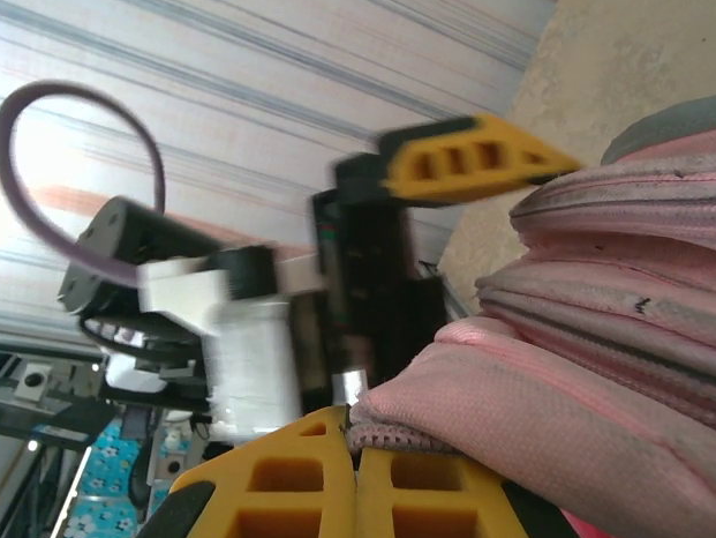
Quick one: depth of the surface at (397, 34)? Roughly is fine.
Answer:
Approx. 65 centimeters
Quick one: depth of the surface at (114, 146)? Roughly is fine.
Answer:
Approx. 65 centimeters
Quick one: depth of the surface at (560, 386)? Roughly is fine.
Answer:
Approx. 7 centimeters
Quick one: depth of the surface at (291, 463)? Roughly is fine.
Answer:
Approx. 7 centimeters
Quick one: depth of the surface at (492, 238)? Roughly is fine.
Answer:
Approx. 64 centimeters
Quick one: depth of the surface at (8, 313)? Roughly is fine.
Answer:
Approx. 72 centimeters
